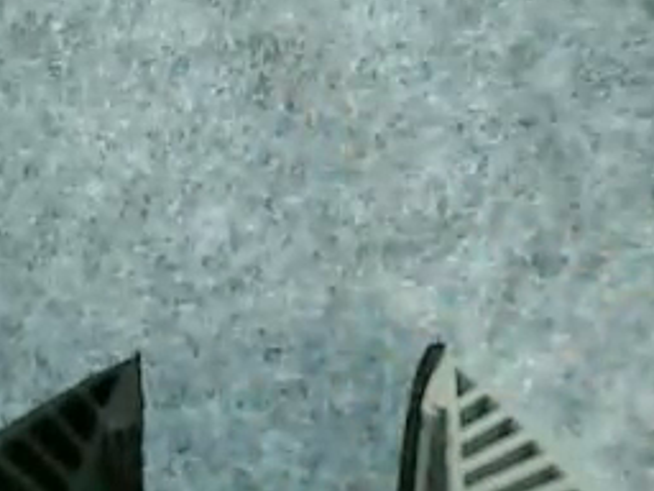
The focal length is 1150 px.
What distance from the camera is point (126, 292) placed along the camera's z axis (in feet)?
0.492

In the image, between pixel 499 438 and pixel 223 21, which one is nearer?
pixel 499 438

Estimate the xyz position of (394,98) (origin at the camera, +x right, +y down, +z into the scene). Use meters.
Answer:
(0.008, -0.018, 0.144)

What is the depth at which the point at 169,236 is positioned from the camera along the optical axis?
0.490 ft

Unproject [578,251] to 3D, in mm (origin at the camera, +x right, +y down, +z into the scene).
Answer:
(29, 1, 137)

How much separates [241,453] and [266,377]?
1.0 centimetres

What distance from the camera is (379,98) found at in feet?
0.475

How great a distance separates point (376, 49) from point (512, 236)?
29 mm

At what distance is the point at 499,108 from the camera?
0.141 m

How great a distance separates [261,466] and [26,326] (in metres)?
0.038

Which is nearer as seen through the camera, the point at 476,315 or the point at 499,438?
the point at 499,438

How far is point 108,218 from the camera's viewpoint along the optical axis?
152mm

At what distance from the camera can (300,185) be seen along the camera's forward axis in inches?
5.75

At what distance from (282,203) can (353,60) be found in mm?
20

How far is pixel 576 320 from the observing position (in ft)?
0.447

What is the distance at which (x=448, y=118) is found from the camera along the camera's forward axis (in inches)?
5.61

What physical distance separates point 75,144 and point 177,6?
0.076 feet

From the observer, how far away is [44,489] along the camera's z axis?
0.359 feet

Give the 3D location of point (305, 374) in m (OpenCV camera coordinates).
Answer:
(-0.003, 0.016, 0.143)
